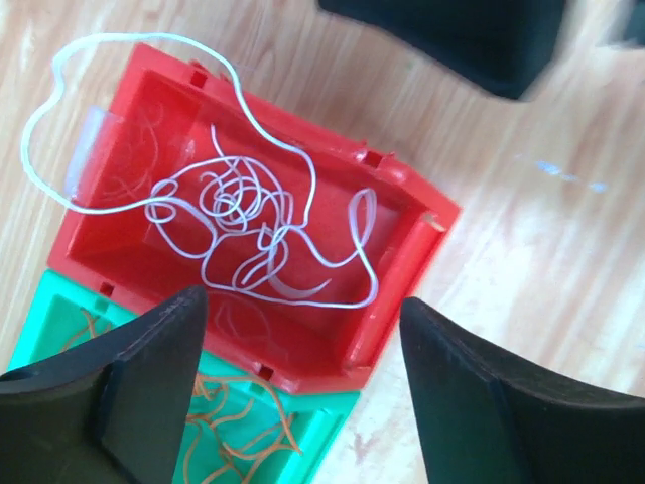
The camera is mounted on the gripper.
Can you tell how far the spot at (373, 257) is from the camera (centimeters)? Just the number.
27.4
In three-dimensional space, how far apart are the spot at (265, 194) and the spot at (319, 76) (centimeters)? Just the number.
8.0
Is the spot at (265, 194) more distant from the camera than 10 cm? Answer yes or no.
yes
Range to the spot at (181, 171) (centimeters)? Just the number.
27.1
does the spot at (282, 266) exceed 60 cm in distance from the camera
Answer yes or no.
no
